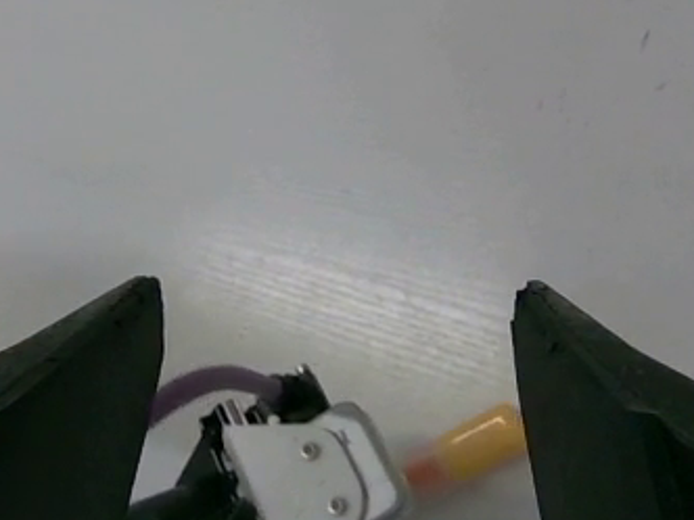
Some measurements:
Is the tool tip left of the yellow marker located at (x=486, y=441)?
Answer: Yes.
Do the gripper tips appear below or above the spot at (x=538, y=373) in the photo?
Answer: Above.
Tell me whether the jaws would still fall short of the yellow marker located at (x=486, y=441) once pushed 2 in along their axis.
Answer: Yes.
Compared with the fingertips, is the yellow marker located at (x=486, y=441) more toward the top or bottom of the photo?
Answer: Bottom.
